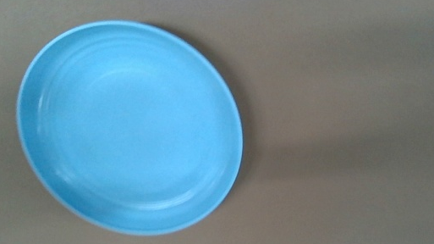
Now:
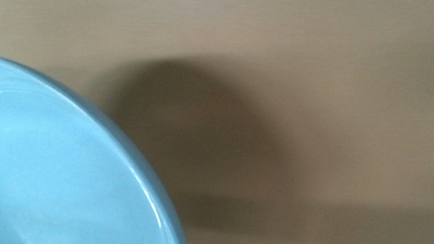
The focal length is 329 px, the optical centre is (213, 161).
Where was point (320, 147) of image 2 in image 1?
[230, 55]
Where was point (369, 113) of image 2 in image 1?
[257, 23]
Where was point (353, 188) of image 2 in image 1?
[256, 81]
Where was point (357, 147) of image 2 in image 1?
[254, 50]
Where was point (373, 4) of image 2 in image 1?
out of view
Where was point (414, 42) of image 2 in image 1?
out of view
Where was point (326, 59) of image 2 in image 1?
out of view
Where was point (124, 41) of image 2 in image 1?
out of view
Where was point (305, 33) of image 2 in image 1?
out of view
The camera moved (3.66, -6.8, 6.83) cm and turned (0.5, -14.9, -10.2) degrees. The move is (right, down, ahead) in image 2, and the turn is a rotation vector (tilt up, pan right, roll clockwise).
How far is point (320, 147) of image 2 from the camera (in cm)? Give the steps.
Match in image 1: (230, 55)
Lens distortion: small
With the camera's turn undone = (230, 55) rotated by (-0.5, 14.9, 10.2) degrees = (338, 65)
Shift in y = 65 - 147 = -82 px
Pixels from centre = 65 - 161 = -96 px
Depth = (focal length · move down - pixels from centre · move ahead) / shift = (329 · (-6.8) - (-96) · 6.83) / (-82) = (-2237.2 - (-655.68)) / (-82) = -1581.52 / (-82) = 19.3 cm
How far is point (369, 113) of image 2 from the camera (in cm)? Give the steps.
Match in image 1: (257, 23)
Lens distortion: small
With the camera's turn undone = (257, 23) rotated by (-0.5, 14.9, 10.2) degrees = (375, 34)
Shift in y = 34 - 113 = -79 px
Pixels from centre = 34 - 161 = -127 px
Depth = (focal length · move down - pixels from centre · move ahead) / shift = (329 · (-6.8) - (-127) · 6.83) / (-79) = (-2237.2 - (-867.41)) / (-79) = -1369.79 / (-79) = 17.3 cm
